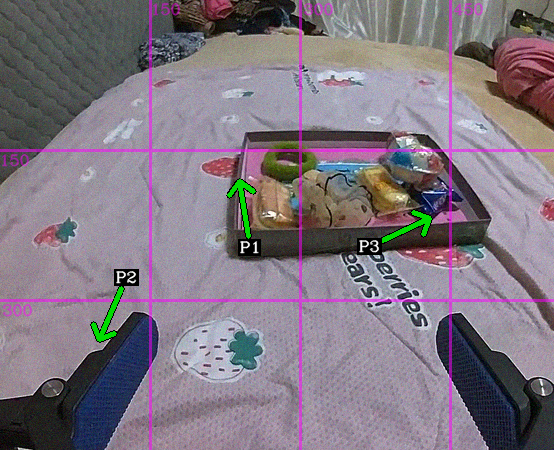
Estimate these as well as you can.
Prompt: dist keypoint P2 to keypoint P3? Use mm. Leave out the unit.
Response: 387

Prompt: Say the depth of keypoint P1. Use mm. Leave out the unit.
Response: 413

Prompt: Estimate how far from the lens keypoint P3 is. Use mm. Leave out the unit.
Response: 384

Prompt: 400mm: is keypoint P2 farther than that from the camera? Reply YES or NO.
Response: NO.

